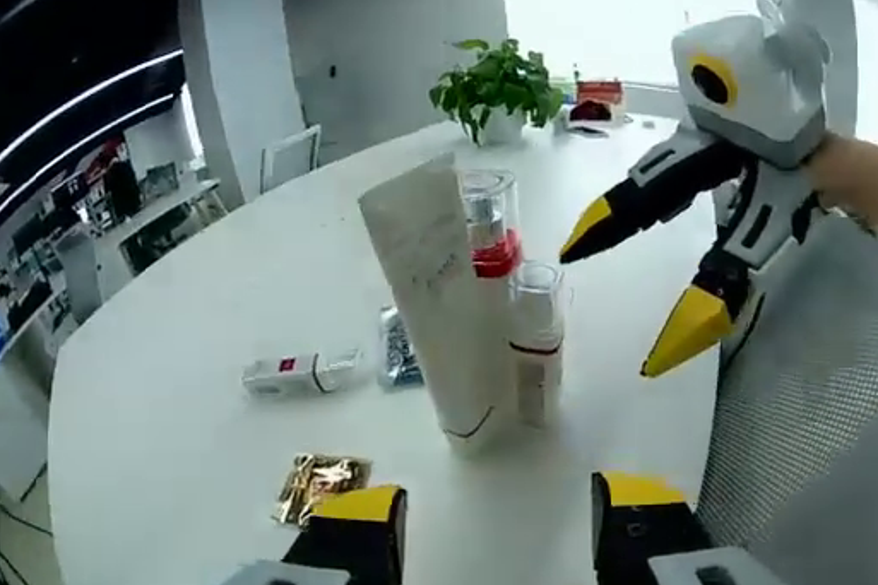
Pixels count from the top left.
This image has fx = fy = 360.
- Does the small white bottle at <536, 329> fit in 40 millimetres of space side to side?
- yep
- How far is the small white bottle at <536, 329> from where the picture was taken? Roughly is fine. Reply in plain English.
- Relative to the camera, the small white bottle at <536, 329> sits at a depth of 190 millimetres.
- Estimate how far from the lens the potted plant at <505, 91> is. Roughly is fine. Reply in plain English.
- The camera is separated from the potted plant at <505, 91> by 841 millimetres.
